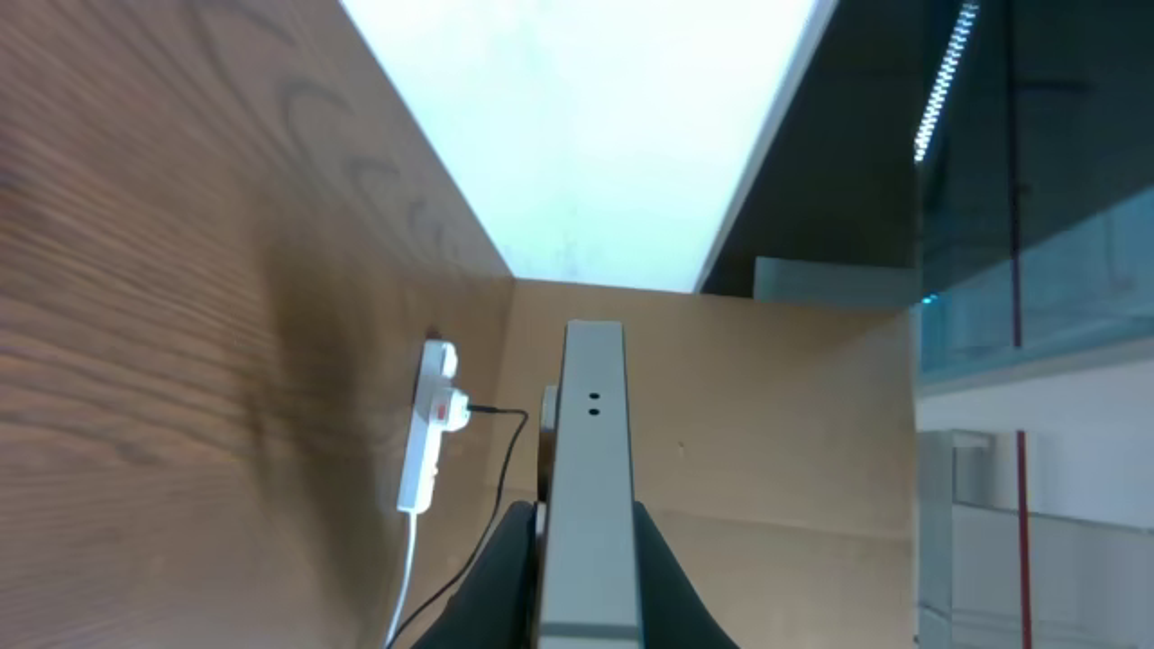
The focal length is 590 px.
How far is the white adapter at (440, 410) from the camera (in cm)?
72.0
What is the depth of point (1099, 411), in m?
2.061
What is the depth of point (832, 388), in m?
1.066
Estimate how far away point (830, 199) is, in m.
0.905
